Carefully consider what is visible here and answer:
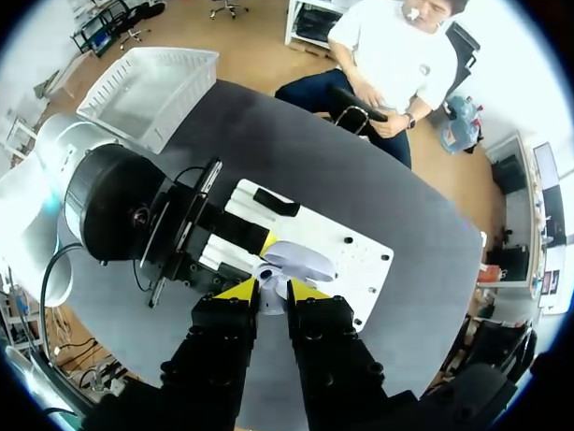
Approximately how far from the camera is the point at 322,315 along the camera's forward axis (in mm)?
78

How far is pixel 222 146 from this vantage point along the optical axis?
0.325m

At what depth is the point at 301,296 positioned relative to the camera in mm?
92

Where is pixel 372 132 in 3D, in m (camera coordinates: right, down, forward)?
(0.351, -0.335, 0.703)

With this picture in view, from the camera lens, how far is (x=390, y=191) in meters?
0.347

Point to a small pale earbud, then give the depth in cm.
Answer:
(270, 298), 10.7 cm

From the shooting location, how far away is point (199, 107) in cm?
33.4

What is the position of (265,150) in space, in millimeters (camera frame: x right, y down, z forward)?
(-36, -114, 332)

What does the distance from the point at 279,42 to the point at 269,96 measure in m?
1.746

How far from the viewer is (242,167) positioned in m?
0.321

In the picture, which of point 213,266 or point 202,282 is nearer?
point 202,282

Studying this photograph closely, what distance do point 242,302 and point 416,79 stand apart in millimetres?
777

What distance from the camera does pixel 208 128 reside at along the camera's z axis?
0.328 m

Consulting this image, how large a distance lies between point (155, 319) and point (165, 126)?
34.6 cm

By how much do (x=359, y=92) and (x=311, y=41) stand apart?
1.306 metres

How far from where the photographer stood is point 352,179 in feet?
1.119

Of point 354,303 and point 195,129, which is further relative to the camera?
point 195,129

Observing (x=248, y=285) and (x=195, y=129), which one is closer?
(x=248, y=285)
